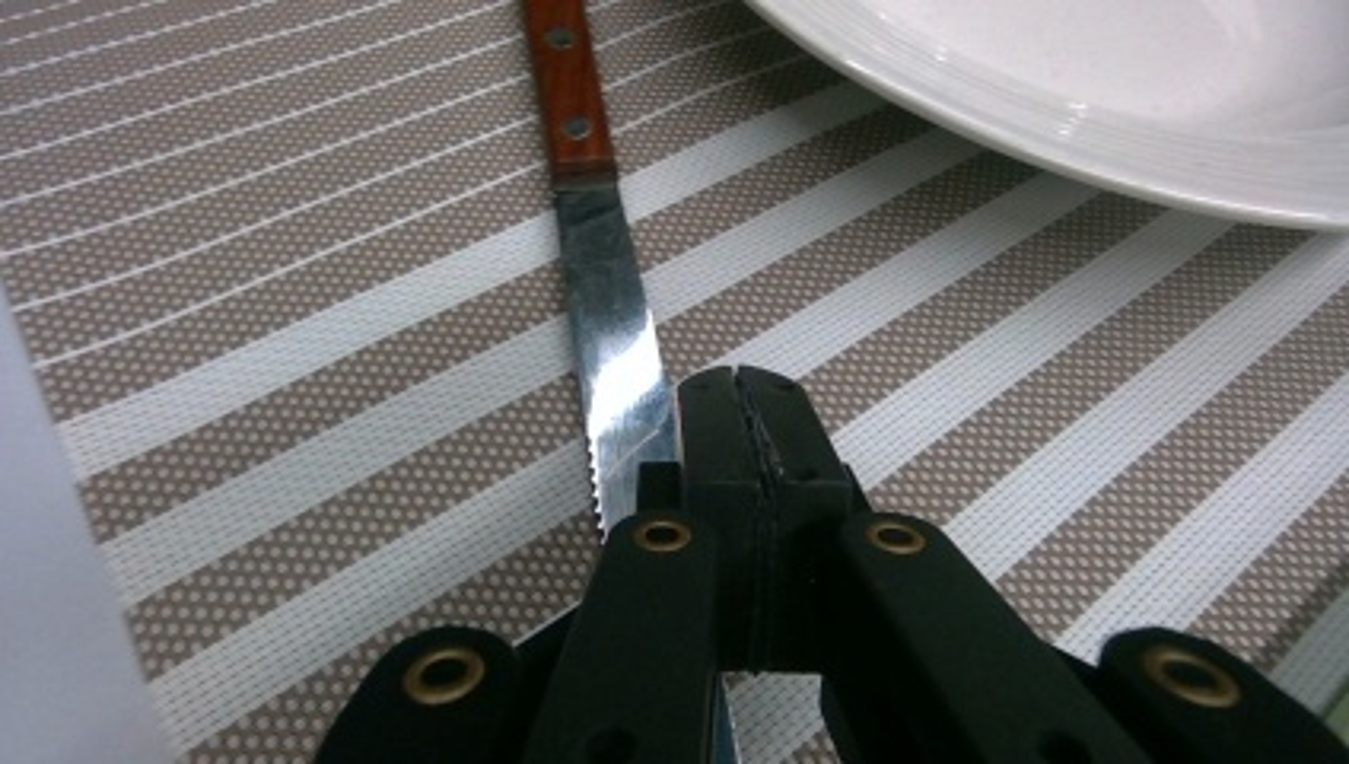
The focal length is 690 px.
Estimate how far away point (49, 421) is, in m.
0.11
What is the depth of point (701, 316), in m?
0.13
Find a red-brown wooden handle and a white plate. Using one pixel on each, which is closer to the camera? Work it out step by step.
Red-brown wooden handle: pixel (583, 163), depth ~ 13.8 cm
White plate: pixel (1172, 100), depth ~ 16.1 cm
Depths: 13.8 < 16.1
Closer: red-brown wooden handle
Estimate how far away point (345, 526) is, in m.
0.11
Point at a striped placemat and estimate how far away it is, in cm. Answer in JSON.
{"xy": [1061, 345], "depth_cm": 13.2}
